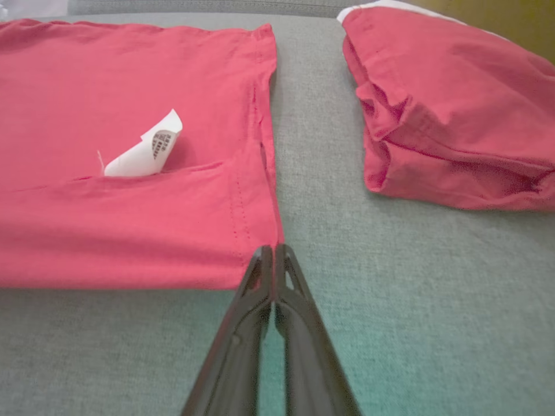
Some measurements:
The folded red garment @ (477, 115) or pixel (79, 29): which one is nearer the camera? folded red garment @ (477, 115)
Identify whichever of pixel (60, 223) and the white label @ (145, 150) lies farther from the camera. white label @ (145, 150)
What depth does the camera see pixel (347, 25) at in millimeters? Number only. 216
